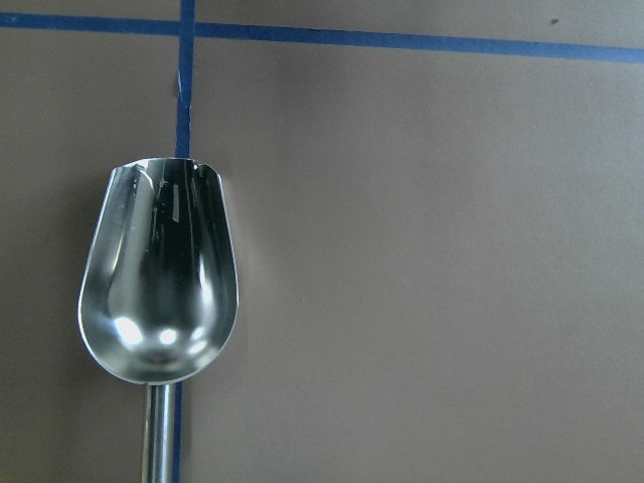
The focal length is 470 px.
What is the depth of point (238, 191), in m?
0.333
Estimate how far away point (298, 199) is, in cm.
33.5
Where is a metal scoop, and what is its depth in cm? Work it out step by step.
Pixel: (157, 302)
Endpoints: (79, 301), (228, 334)
Size in pixels = √((228 − 79)² + (334 − 301)²) = 153 px
Actual size ≈ 9.6 cm
Distance = focal length × actual size / size in pixels = 470 × 9.6 / 153 = 29.5 cm
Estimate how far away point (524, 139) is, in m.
0.340
